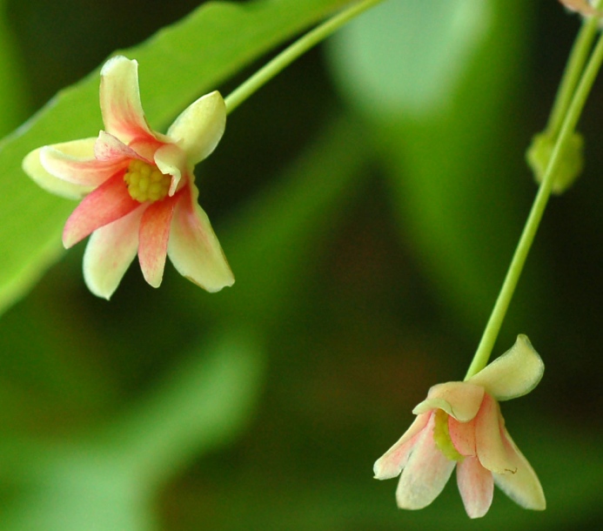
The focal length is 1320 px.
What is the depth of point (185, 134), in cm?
8.5
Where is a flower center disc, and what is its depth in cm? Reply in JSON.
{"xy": [146, 182], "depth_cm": 9.0}
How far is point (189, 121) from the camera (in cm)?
8.4
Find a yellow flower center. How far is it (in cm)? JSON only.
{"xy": [445, 437], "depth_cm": 8.8}
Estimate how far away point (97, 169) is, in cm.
8.9
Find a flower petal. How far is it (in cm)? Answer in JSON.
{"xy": [197, 245], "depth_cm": 8.4}
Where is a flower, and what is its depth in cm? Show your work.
Location: (137, 188)
Edge pixels: (108, 61), (160, 282)
Apparent span = √((160 - 108)² + (282 - 61)²) = 227 px
Real span ≈ 1.5 cm
Distance = focal length · real span / apparent span = 1320 · 1.5 / 227 = 8.7 cm
